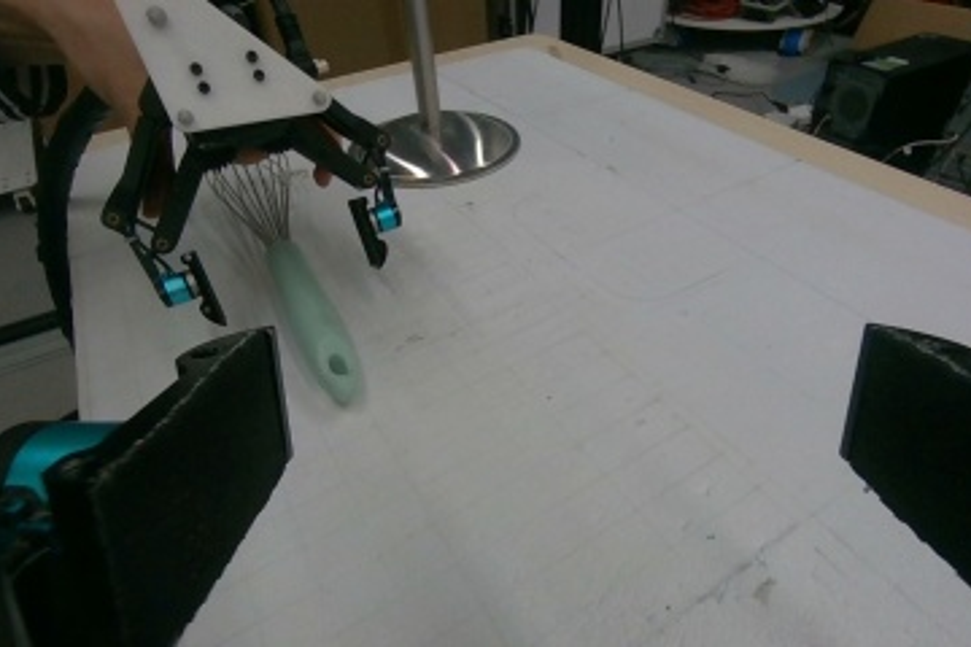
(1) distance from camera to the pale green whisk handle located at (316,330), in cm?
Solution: 29.5 cm.
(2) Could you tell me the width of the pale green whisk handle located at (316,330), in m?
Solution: 0.026 m.
